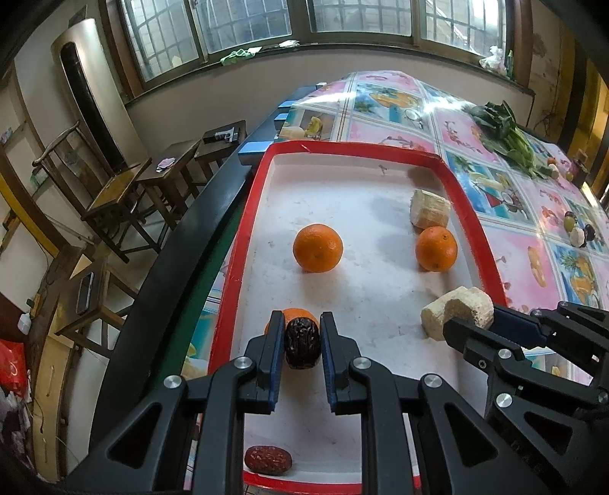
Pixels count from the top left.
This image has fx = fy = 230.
Checking: how far is the spot at pixel (471, 315) from the spot at pixel (384, 131)? Give it in cm.
26.2 cm

Estimate how far from the lens the spot at pixel (471, 315) is. Give it in cm.
9.6 cm

nearer the camera? the spot at pixel (420, 108) or the spot at pixel (140, 325)
The spot at pixel (140, 325)

how far away is the spot at pixel (384, 131) from the camera in this shot
Give it in cm.
26.6 cm

how far away is the spot at pixel (333, 200) from the camera in this shot
Give it in cm.
21.0 cm

Of the spot at pixel (236, 202) and the spot at pixel (242, 362), is the latter farther from the camera?
No

